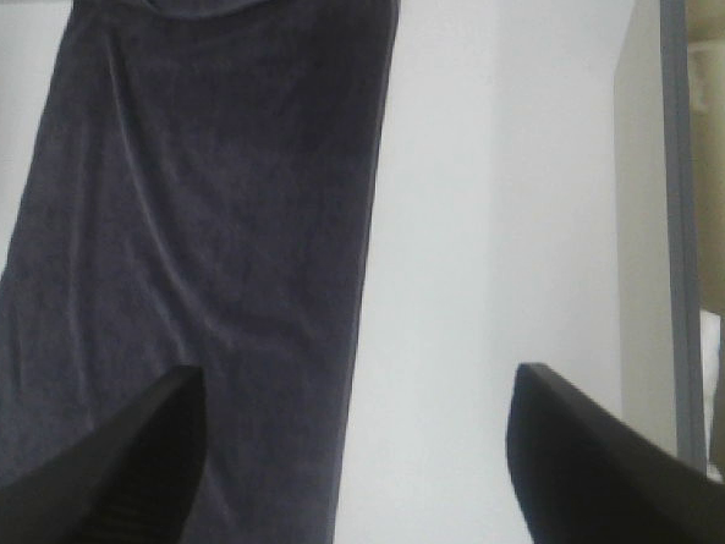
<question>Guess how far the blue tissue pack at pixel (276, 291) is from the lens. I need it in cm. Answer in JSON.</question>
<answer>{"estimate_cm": null}</answer>
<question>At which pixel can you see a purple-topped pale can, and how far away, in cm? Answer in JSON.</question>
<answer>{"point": null, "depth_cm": null}</answer>
